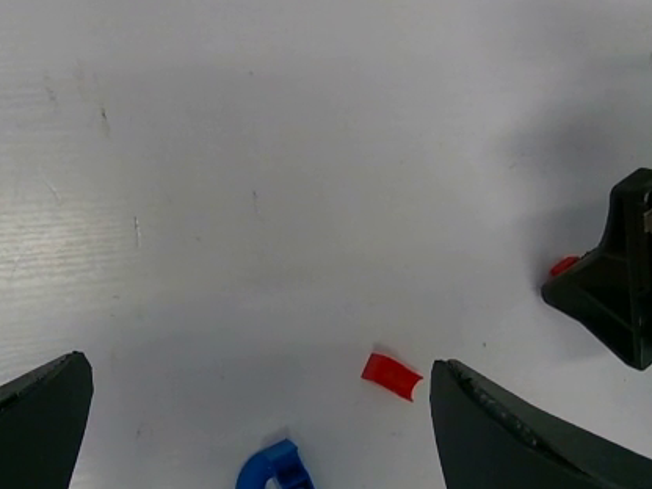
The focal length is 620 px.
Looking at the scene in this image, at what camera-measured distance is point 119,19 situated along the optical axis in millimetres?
312

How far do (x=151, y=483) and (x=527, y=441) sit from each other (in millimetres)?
256

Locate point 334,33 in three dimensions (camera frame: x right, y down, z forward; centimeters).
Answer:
(0.4, -11.7, 35.3)

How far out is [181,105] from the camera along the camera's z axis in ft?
1.050

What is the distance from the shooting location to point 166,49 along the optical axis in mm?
320

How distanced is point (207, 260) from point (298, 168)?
0.071m

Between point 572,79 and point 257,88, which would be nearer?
point 257,88

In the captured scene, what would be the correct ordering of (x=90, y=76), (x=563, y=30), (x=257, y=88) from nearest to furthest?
(x=90, y=76), (x=257, y=88), (x=563, y=30)

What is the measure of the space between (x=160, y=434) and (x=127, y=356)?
0.044 metres

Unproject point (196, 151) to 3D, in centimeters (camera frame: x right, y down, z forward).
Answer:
(-6.8, -4.8, 32.1)

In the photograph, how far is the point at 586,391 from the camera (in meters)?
0.397

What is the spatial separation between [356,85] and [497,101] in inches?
3.64

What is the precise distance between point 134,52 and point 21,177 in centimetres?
8.5

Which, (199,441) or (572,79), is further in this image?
(572,79)

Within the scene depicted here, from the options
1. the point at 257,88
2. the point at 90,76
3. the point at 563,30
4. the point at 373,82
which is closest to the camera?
the point at 90,76

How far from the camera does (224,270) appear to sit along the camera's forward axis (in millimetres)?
322

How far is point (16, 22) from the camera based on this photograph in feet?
0.967

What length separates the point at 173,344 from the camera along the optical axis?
0.309 m

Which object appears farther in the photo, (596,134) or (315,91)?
(596,134)

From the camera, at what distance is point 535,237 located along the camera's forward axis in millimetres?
391

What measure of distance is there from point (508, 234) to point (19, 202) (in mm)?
277

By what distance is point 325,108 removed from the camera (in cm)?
34.8

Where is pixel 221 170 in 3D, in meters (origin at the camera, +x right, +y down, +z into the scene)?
(-0.055, -0.039, 0.325)
